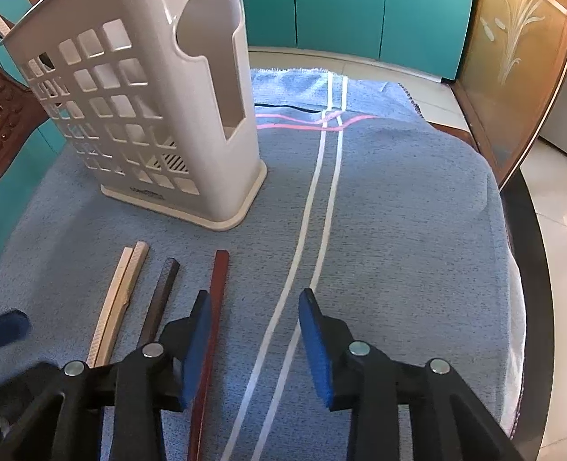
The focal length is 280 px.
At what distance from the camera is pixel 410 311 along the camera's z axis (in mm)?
131

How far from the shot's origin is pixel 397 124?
0.633 ft

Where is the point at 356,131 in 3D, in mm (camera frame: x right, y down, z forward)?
(57, -75, 197)

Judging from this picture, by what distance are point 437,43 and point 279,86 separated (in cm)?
131.1

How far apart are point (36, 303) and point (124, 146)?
0.136 meters

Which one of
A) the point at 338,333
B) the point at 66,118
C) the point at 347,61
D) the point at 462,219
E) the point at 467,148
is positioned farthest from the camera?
the point at 347,61

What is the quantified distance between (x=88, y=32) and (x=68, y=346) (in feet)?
0.563

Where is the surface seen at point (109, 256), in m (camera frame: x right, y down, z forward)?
(-0.115, 0.018, 0.157)

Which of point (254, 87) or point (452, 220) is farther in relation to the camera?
point (254, 87)

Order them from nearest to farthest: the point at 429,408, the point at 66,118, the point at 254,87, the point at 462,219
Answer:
the point at 429,408 < the point at 66,118 < the point at 462,219 < the point at 254,87

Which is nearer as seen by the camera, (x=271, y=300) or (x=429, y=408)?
(x=429, y=408)

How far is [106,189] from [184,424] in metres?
0.179

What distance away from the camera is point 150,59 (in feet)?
0.242

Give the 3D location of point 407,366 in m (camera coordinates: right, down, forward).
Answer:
(0.037, 0.039, 0.067)

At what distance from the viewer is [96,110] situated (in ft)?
0.349

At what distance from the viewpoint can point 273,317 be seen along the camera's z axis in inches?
5.31

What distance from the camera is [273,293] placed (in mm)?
142

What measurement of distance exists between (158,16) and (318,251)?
13.6 cm

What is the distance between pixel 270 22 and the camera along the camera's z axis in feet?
3.615

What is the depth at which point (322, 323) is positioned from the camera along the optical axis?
8.8cm

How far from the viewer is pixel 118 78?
0.275ft

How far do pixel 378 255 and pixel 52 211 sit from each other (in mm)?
251
